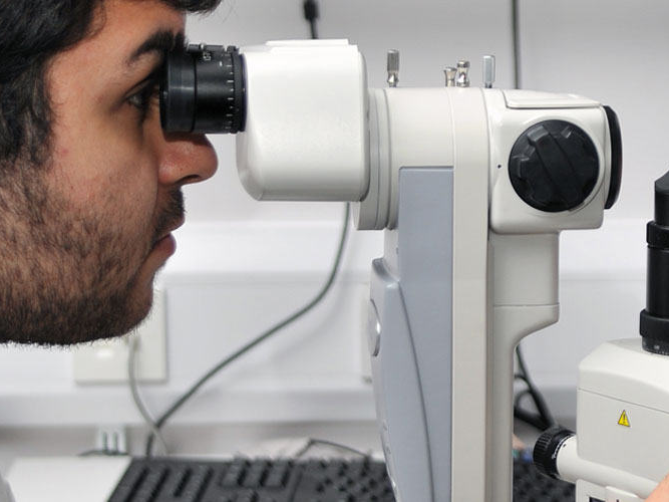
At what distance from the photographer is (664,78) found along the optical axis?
4.59 feet

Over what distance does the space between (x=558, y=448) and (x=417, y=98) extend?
0.88 feet

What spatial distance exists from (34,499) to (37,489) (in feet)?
0.08

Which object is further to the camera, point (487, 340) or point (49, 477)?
point (49, 477)

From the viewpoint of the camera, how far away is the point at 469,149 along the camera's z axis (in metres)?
0.79

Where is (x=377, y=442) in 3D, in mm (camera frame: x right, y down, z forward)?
(53, 232, 1452)

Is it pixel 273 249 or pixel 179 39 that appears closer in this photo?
pixel 179 39

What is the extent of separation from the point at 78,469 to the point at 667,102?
804 millimetres

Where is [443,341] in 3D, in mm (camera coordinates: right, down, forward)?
(75, 63, 818)

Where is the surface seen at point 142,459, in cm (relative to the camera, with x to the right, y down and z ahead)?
(-20, 22, 129)

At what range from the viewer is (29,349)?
1.45 m

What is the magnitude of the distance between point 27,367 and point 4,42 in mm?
707

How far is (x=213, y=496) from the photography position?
1.16 m

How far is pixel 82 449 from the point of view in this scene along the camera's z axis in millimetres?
1493

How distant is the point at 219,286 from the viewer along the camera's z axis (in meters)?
1.43

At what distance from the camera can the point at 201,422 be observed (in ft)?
4.83

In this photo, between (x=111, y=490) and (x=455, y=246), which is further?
(x=111, y=490)

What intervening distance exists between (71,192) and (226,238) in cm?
58

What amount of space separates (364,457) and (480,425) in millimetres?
507

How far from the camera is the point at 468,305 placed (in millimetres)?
813

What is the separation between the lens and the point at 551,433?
85cm
